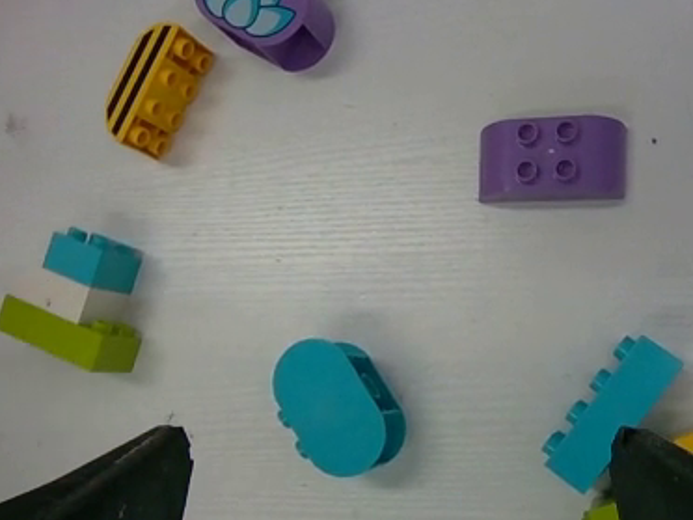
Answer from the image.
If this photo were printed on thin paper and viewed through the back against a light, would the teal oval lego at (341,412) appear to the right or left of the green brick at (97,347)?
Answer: Left
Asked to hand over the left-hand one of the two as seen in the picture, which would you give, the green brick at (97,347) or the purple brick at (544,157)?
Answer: The green brick
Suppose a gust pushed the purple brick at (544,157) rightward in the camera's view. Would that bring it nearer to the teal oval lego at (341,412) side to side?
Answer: No
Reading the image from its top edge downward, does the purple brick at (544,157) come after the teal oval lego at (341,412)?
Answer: No
